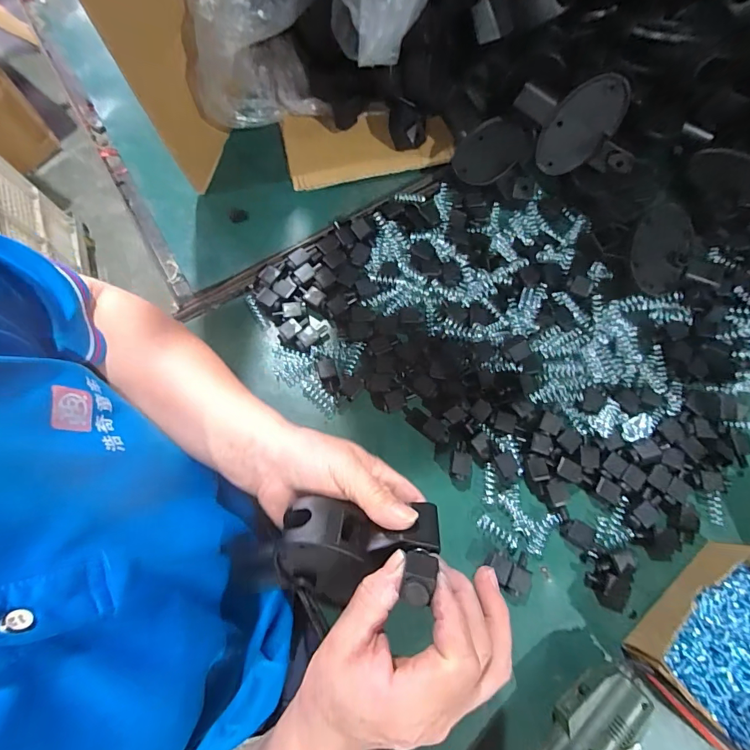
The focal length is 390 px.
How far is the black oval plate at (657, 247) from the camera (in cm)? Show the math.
Edges: (675, 202), (646, 293)
True size ≈ 10.3 cm
Apparent size = sqrt((675 - 646)^2 + (293 - 202)^2) = 96 px
Distance from the camera = focal length * true size / apparent size = 390 * 10.3 / 96 = 41.8 cm
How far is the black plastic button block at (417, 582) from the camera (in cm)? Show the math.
Edges: (423, 550), (415, 606)
True size ≈ 3.2 cm
Apparent size = sqrt((423 - 415)^2 + (606 - 550)^2) = 57 px
Distance from the camera = focal length * true size / apparent size = 390 * 3.2 / 57 = 21.9 cm
